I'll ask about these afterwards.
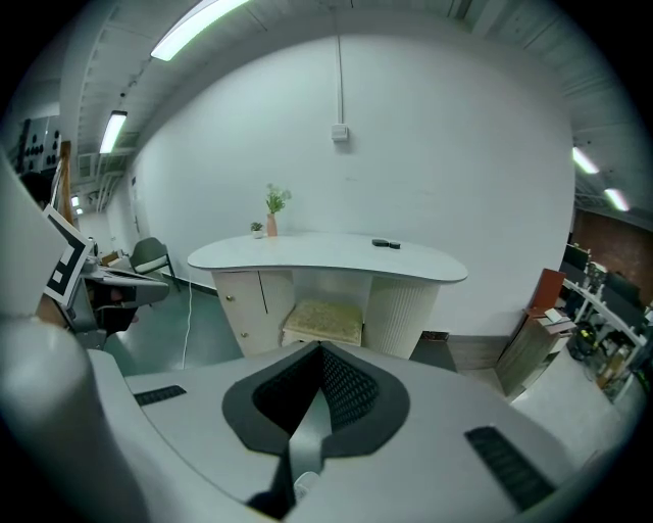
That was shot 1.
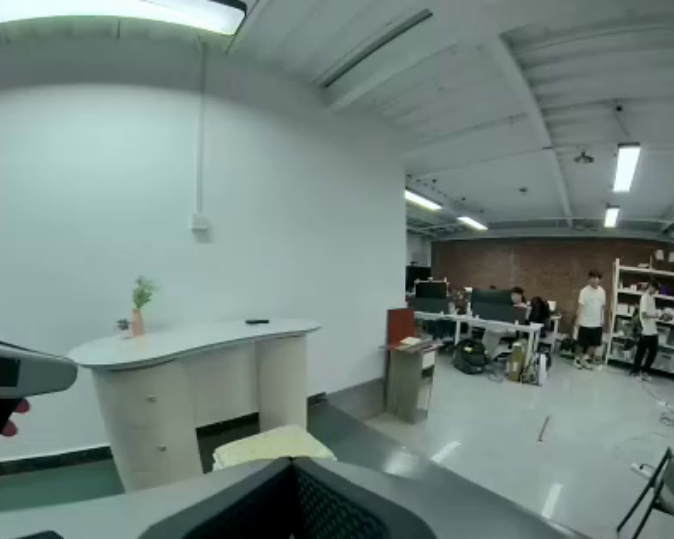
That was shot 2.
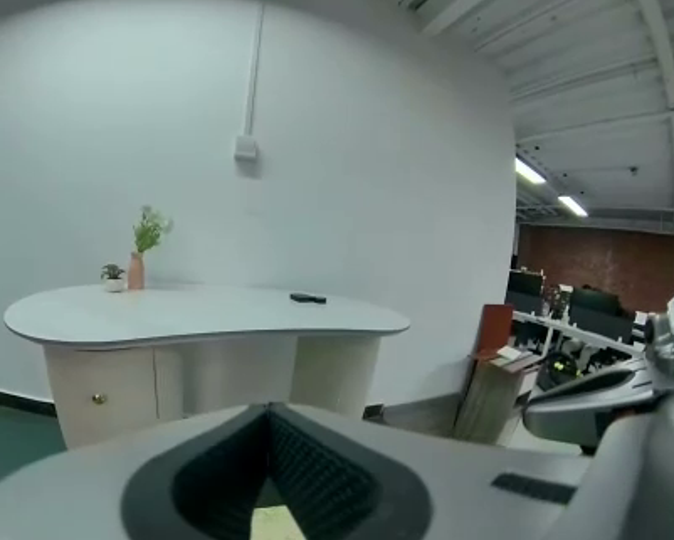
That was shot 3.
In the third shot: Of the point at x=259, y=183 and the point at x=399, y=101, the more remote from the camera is the point at x=399, y=101.
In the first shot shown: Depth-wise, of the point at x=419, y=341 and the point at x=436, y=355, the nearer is the point at x=436, y=355.
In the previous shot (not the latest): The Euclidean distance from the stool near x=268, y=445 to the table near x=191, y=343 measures 0.50 m.
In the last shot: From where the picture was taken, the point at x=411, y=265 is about 1.35 m away.
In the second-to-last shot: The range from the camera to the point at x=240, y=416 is 1.42 m.
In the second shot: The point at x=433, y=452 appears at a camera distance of 1.52 m.
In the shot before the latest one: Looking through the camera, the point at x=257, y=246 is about 1.58 m away.
